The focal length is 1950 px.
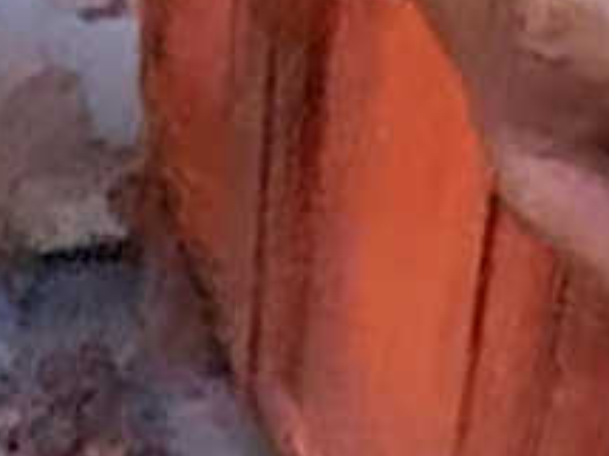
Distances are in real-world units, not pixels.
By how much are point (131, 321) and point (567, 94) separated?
746mm

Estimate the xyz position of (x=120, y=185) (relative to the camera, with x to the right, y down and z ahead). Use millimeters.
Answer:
(-99, -23, 1046)

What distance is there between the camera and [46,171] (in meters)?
1.047

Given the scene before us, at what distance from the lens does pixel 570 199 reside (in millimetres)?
362

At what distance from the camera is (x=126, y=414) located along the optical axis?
1.058 meters

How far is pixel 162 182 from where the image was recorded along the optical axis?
3.416 feet

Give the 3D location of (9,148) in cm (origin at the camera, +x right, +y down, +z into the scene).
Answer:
(-15.8, -4.2, 104.5)

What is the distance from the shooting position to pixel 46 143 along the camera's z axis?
41.12 inches

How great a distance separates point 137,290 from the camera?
1065 mm

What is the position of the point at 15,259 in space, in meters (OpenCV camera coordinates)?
(-0.160, 0.017, 1.076)

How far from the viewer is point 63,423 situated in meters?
1.069

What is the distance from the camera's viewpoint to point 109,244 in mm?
1065

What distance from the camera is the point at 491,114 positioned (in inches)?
14.69
